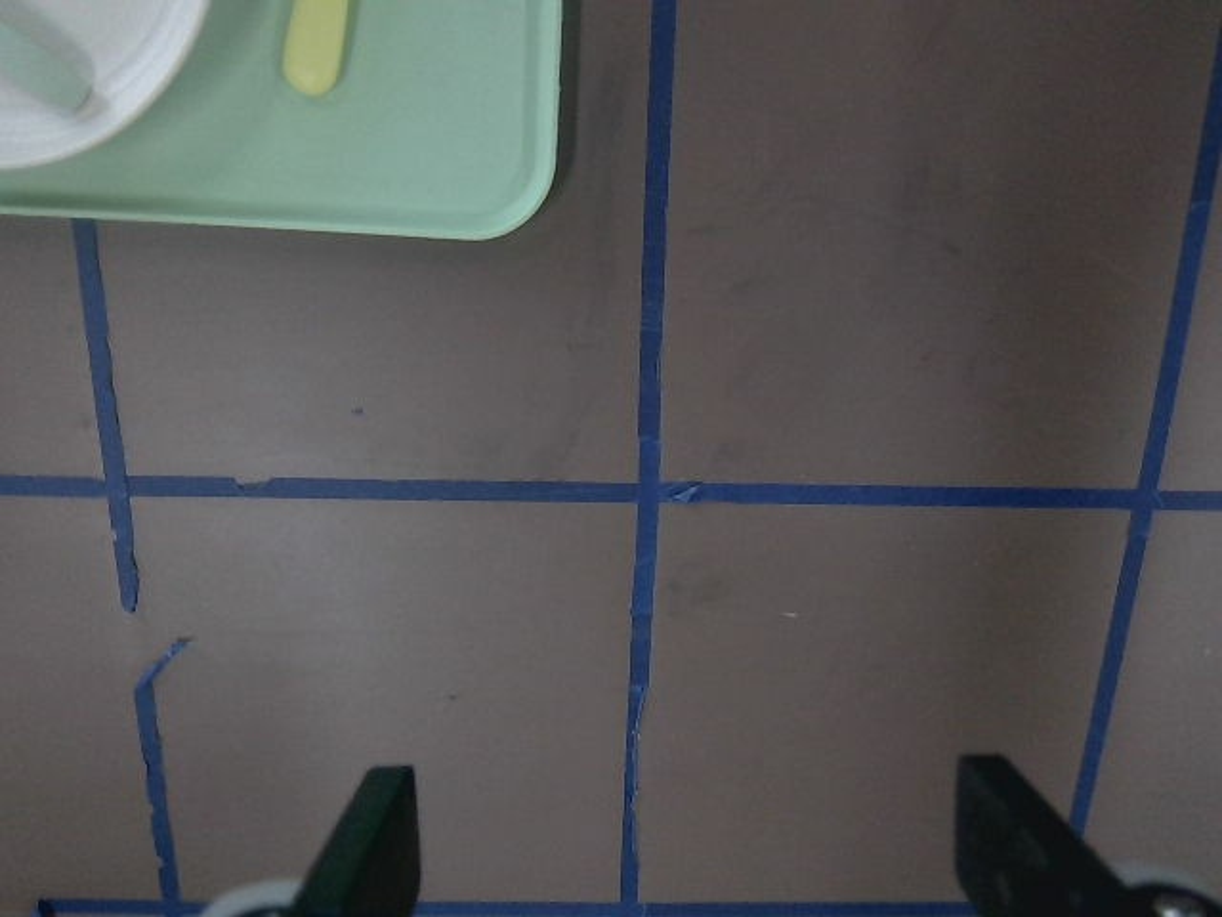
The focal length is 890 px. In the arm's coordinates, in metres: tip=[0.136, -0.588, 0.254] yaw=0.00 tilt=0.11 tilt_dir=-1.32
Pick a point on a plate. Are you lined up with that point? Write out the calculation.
Plate: at (134, 42)
Spot straight below the gripper: (628, 471)
Offset right in the image ≈ -0.191 m
Offset up in the image ≈ 0.183 m
Image right, in the arm's axes = (cos(yaw), sin(yaw)) = (cos(0.00), sin(0.00)) = (1.000, 0.000)
Image up, in the arm's axes = (-sin(yaw), cos(yaw)) = (0.000, 1.000)
Move = offset right × image right + offset up × image up = -0.191 × (1.000, 0.000) + 0.183 × (0.000, 1.000) = (-0.191, 0.183) m
Target = tip + move = (0.136, -0.588) + (-0.191, 0.183) = (-0.055, -0.405) m
Distance to move = √((-0.191)² + 0.183²) = 0.265 m
Lined up (within 0.02 m)? 0.265 ≥ 0.02, so no
